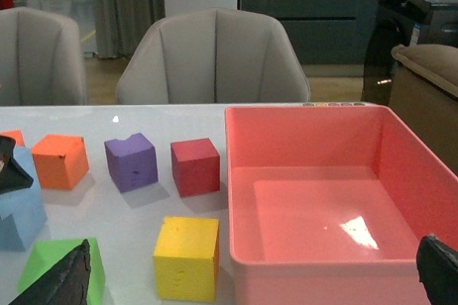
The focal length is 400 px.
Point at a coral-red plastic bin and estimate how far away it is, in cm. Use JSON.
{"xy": [338, 191], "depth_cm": 57.5}
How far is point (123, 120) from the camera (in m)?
0.81
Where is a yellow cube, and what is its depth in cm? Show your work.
Pixel: (186, 251)
Endpoints: (184, 299), (187, 218)
Size in pixels = √((187 − 184)² + (299 − 218)²) = 81 px
Real size ≈ 8.3 cm
Depth = focal length × real size / size in pixels = 400 × 8.3 / 81 = 41.0 cm
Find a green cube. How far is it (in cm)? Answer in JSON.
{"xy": [48, 253], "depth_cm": 38.1}
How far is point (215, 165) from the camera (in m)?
0.56
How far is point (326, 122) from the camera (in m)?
0.60
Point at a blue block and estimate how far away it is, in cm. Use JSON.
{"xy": [8, 221], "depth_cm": 44.5}
